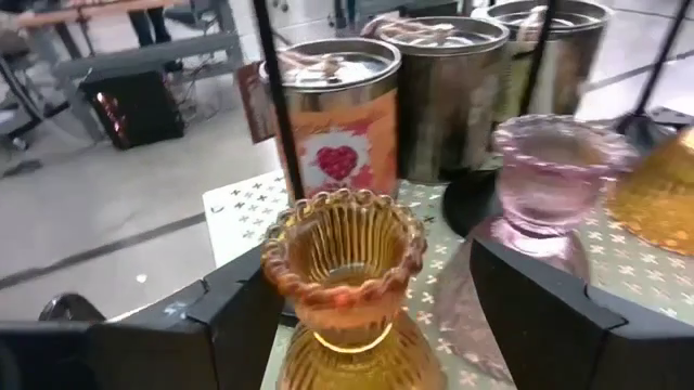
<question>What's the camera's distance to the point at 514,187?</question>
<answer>11.7 cm</answer>
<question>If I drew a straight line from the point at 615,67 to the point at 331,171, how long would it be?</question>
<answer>350.5 cm</answer>
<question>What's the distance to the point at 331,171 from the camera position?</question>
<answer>19.0 cm</answer>
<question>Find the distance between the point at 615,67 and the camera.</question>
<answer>277.4 cm</answer>
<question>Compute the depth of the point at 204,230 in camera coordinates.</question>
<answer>181.2 cm</answer>
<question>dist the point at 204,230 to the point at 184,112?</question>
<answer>154.4 cm</answer>
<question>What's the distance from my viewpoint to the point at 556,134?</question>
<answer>11.8 cm</answer>
